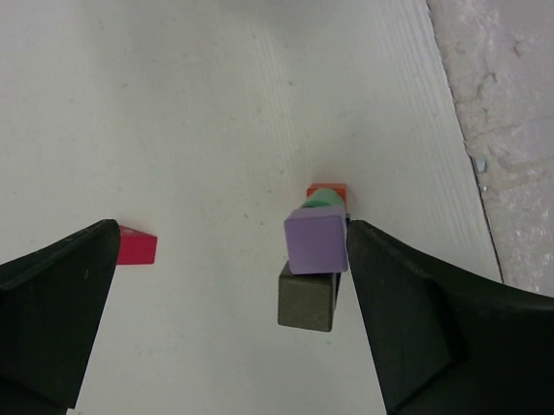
Which gripper side, right or left, should face away from the purple block near 315,231 for a sideways push, as the camera sees it?
a: right
b: left
b
If a gradient fades the image to black at its top edge, which of the purple block near 315,231 or the dark block near 307,296 would be dimmed more?
a: the purple block
b: the dark block
a
After a quarter turn clockwise of the image, which of the purple block near 315,231 or the dark block near 307,296 lies closer to the right edge?
a: the dark block
b: the purple block
b
Sorting items by how far they are from the camera, closest first, does the red block near 139,245 come after the dark block near 307,296?
a: no
b: yes
b
In a pixel editor, which arrow, right or left, would you hold to drag a marker placed on the purple block near 315,231 over to the red block near 139,245?
a: left
b: right
a
Suppose a robot labels objects in order along a horizontal pass, and the red block near 139,245 gets an earlier label than the dark block near 307,296. Did it start at the right or left?
a: left
b: right
a
